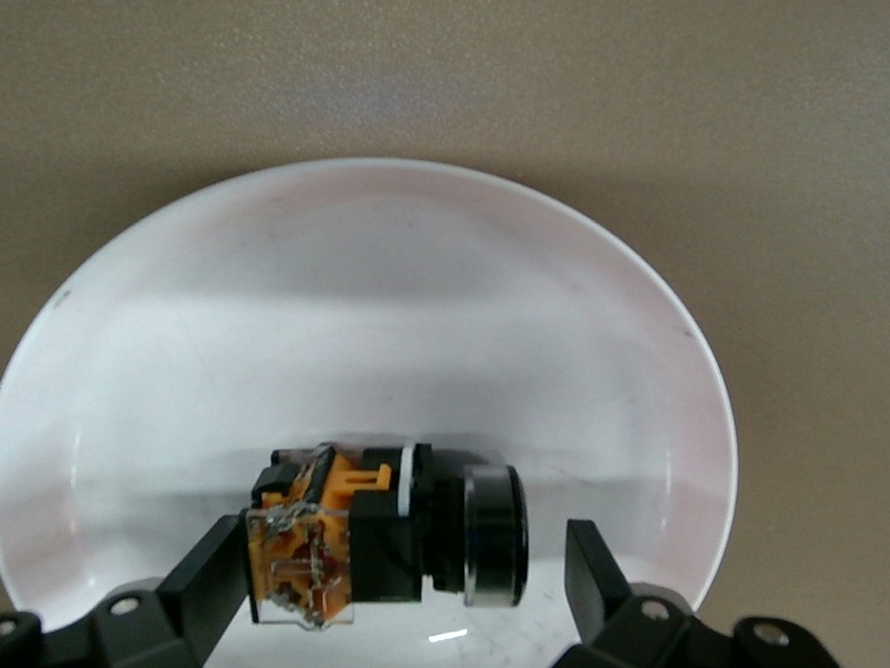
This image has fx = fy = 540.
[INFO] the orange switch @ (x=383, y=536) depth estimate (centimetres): 12.3
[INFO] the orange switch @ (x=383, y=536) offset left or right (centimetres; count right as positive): -0.5
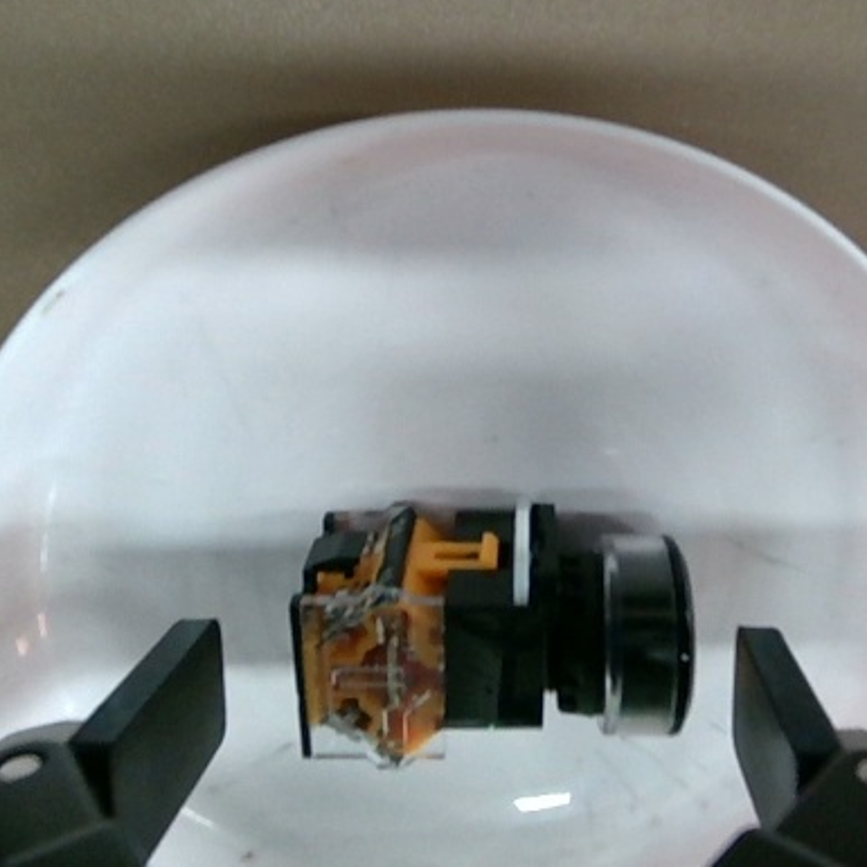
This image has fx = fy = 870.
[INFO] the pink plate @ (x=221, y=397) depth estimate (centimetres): 15.4
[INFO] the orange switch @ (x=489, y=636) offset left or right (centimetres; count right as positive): 0.2
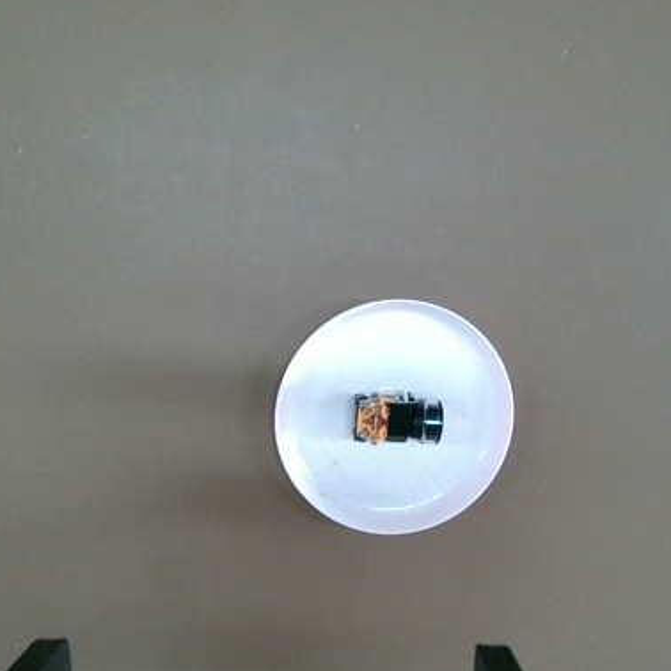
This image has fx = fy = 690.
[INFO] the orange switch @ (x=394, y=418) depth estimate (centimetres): 51.8
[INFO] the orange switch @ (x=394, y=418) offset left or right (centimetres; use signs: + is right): 6.8
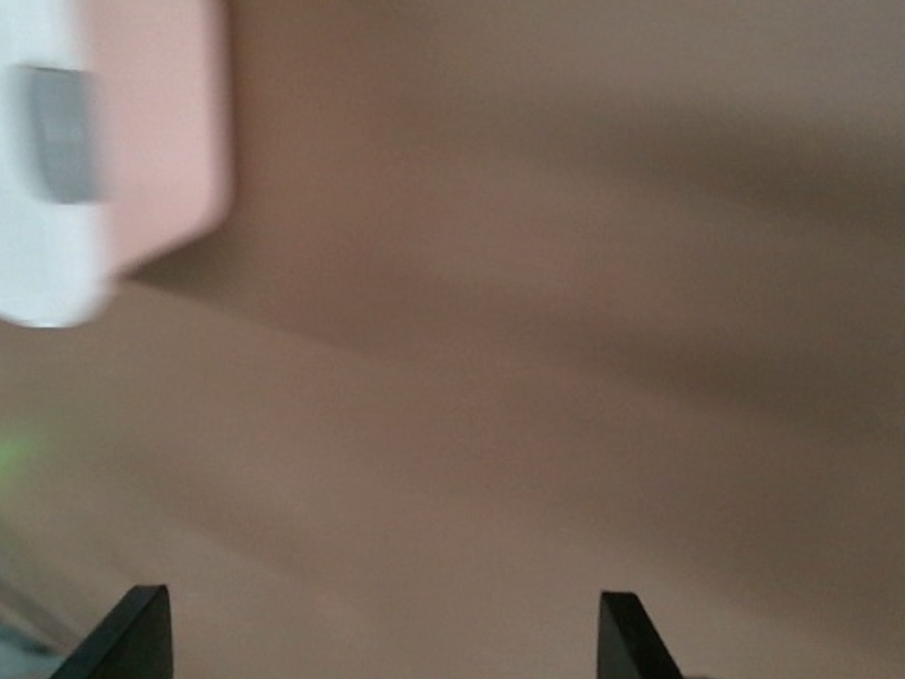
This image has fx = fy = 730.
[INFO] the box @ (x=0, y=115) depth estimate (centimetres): 36.1
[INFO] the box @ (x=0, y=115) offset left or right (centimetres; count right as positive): -20.6
